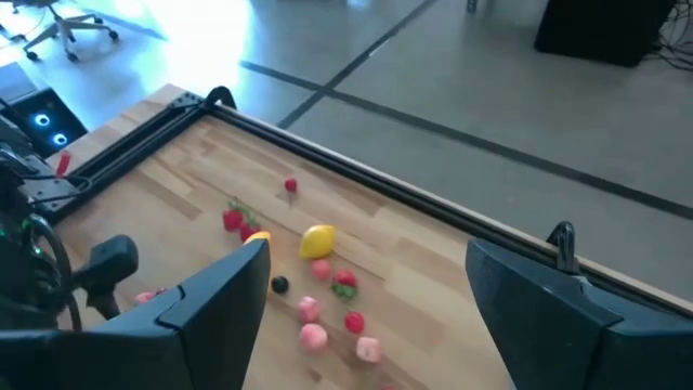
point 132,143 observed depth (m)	0.7
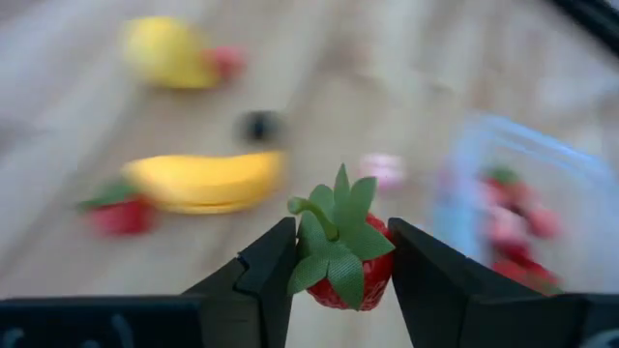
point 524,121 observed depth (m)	0.4
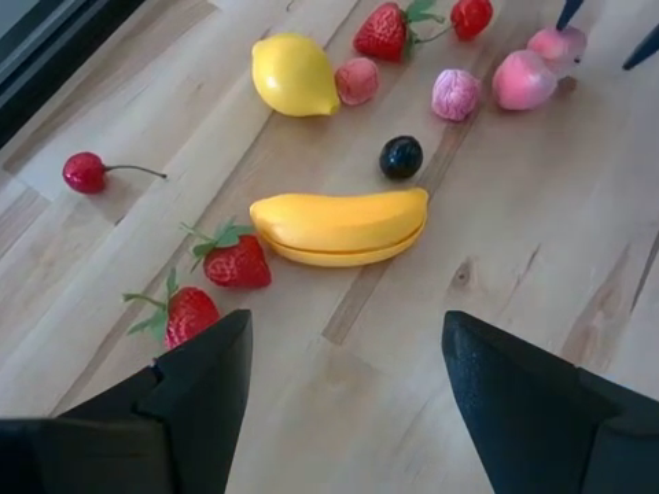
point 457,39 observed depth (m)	0.3
